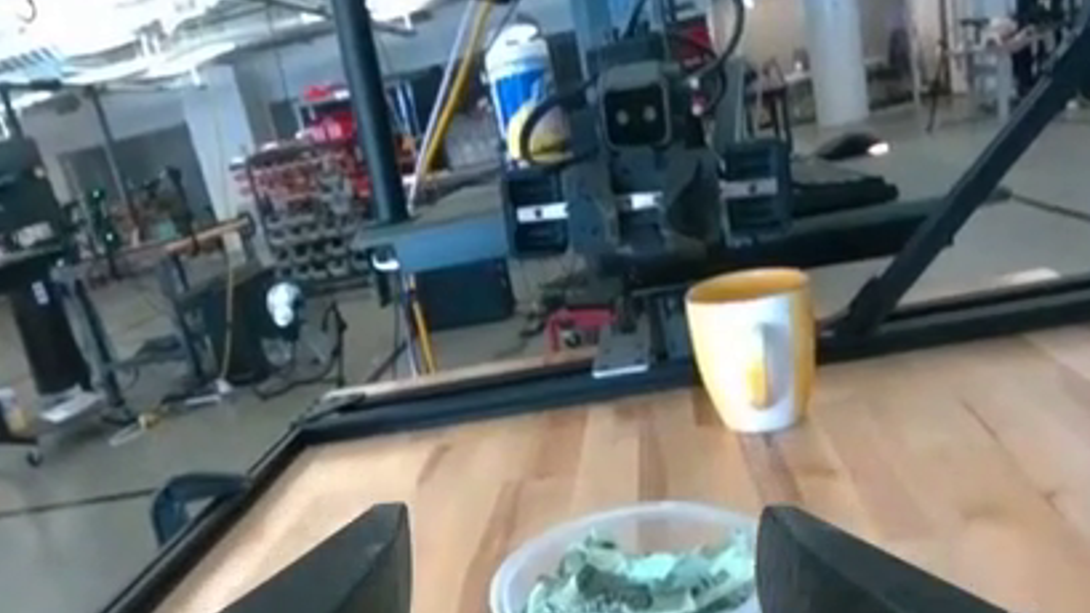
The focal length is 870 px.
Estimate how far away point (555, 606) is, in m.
0.277
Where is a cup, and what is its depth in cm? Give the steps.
Pixel: (771, 361)
Edges: (696, 359), (812, 343)
Size in pixels = √((812 - 696)² + (359 - 343)²) = 117 px
True size ≈ 6.6 cm
Distance = focal length · true size / size in pixels = 870 · 6.6 / 117 = 49.1 cm
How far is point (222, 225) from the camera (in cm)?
370.5
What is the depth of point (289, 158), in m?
3.433
